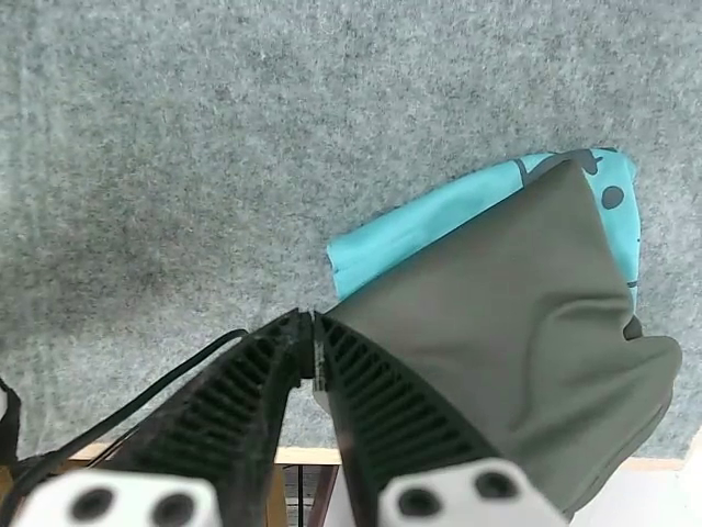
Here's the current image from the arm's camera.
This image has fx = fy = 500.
Input: Find the distance between the teal shirt at pixel (439, 225) and the camera. Answer in a sentence.
Output: Along the camera's viewing axis, the teal shirt at pixel (439, 225) is 23.1 centimetres out.
Input: I'd like the distance from the camera to the folded grey shirt at pixel (516, 342). Answer in a sentence.
Output: From the viewpoint of this photo, the folded grey shirt at pixel (516, 342) is 24.9 centimetres away.
Input: What's the camera's distance to the spot at pixel (147, 58)? Answer in a sentence.
Output: The spot at pixel (147, 58) is at a depth of 19.2 centimetres.
Input: Can you tell how far the spot at pixel (217, 289) is from the camera? Answer in a sentence.
Output: The camera is separated from the spot at pixel (217, 289) by 23.2 centimetres.
Input: From this vantage point, how far off is the spot at pixel (208, 155)? Answer in a sentence.
Output: From where the picture was taken, the spot at pixel (208, 155) is about 20.9 centimetres away.
Input: Compare the depth of the spot at pixel (102, 511) and the spot at pixel (650, 284). Which is farther? Answer in a sentence.
Output: As for the spot at pixel (102, 511) and the spot at pixel (650, 284), the farther away is the spot at pixel (650, 284).
